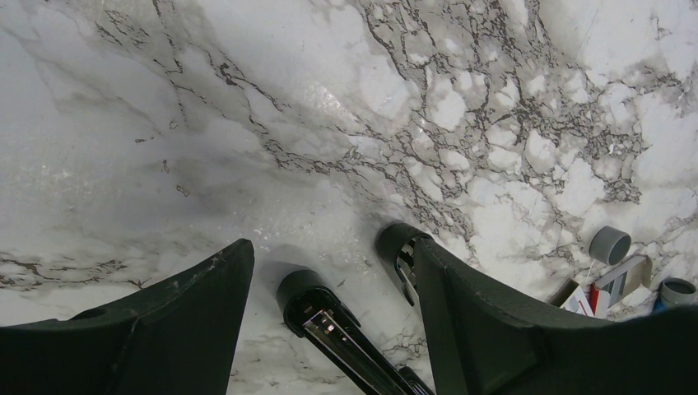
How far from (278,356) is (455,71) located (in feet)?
0.629

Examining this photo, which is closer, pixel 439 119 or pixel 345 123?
pixel 345 123

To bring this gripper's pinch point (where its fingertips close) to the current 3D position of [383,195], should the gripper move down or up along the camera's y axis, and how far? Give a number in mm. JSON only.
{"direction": "up", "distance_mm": 22}

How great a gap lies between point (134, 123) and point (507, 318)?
145 mm

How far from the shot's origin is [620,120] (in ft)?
0.895

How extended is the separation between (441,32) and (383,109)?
1.94 inches

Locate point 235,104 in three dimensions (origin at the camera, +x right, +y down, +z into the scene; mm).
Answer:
(-50, -42, 152)

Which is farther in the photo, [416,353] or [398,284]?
[416,353]

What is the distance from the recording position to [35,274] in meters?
0.142

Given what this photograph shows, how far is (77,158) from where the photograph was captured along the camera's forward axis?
13.4 centimetres

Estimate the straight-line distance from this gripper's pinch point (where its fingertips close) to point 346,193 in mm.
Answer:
48

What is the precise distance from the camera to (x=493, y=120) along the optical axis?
8.54 inches

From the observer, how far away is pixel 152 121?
0.461ft

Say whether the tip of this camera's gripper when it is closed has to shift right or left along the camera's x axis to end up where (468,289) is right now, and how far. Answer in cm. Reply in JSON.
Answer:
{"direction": "right", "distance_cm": 3.7}

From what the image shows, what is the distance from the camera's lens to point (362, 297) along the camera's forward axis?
0.222 meters

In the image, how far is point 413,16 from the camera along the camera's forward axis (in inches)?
6.76

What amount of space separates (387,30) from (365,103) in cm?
3.5

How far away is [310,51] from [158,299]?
4.70 inches

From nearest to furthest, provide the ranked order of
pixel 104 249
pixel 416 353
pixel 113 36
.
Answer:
1. pixel 113 36
2. pixel 104 249
3. pixel 416 353

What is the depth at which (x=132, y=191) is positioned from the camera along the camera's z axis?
146 mm

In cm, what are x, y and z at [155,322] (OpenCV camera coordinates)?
(-4.0, 2.5, 7.2)

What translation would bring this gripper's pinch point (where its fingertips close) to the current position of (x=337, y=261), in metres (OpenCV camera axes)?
(-0.001, 0.015, 0.055)

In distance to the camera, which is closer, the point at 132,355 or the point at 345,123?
the point at 132,355

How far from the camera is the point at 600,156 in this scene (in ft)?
0.913

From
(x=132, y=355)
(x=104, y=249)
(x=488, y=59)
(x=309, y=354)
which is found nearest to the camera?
(x=132, y=355)

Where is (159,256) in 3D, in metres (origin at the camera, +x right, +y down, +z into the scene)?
(-0.087, 0.025, 0.160)

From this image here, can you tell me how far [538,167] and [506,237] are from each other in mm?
55
